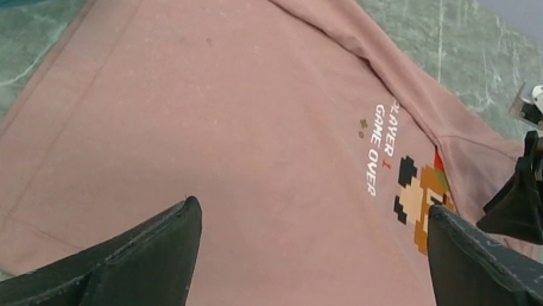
Still short of the pink cloth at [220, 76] after the jaws advance 10 centimetres straight ahead?
A: Yes B: No
Answer: A
Check: the pink cloth lies to the left of the end effector?
A: Yes B: No
Answer: A
Align with the graphic at [423, 191]: left or right?
A: left B: right
Answer: B
Going 10 centimetres along the direction the fingers point: short of the graphic at [423, 191] still?
A: No B: Yes
Answer: B
